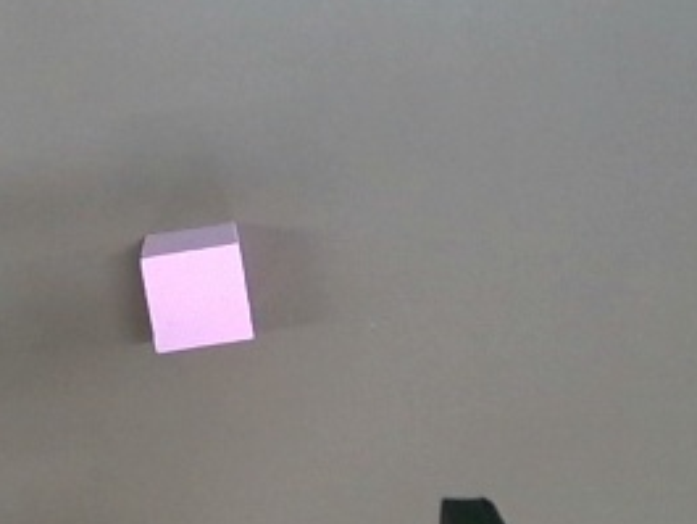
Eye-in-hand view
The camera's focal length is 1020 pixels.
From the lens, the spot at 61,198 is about 25.4 in away.
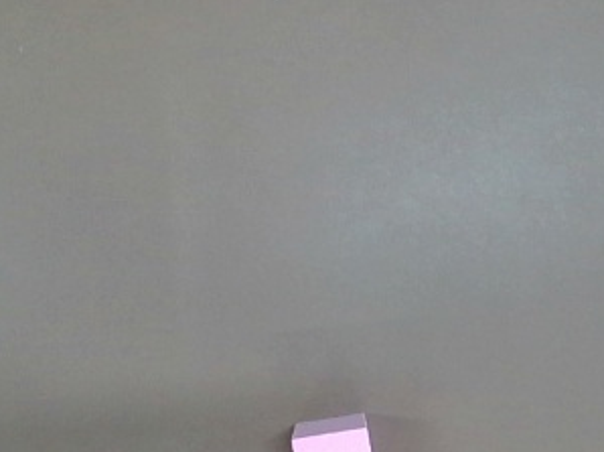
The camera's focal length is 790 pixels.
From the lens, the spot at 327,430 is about 24.1 in away.
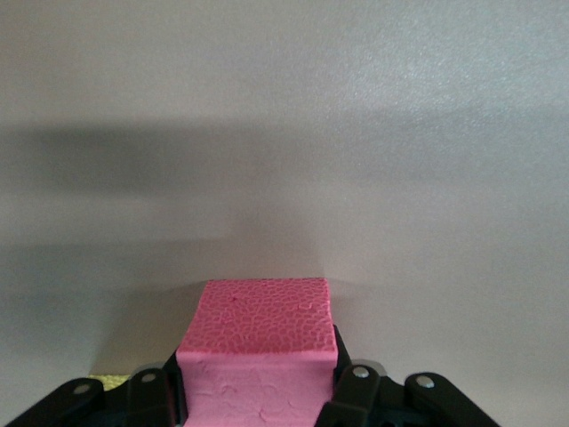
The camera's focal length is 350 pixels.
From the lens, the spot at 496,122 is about 5.9 in away.
